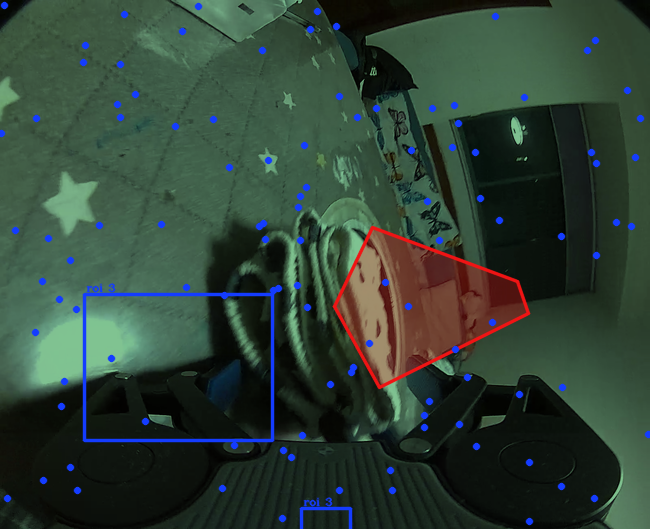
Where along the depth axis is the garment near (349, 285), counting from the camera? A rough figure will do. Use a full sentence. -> From the viewpoint of this photo, the garment near (349, 285) is 0.14 m away.
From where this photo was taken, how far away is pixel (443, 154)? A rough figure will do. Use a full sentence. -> From the look of it, pixel (443, 154) is 2.31 m from the camera.
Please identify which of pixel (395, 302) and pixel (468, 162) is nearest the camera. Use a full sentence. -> Of pixel (395, 302) and pixel (468, 162), nearest the camera position is pixel (395, 302).
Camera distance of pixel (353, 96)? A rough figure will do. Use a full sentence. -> Relative to the camera, pixel (353, 96) sits at a depth of 0.49 m.
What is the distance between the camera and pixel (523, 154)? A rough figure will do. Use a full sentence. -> The camera is separated from pixel (523, 154) by 2.23 m.
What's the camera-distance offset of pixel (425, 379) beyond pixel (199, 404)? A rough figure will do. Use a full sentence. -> The extra depth of pixel (425, 379) over pixel (199, 404) is 0.04 m.
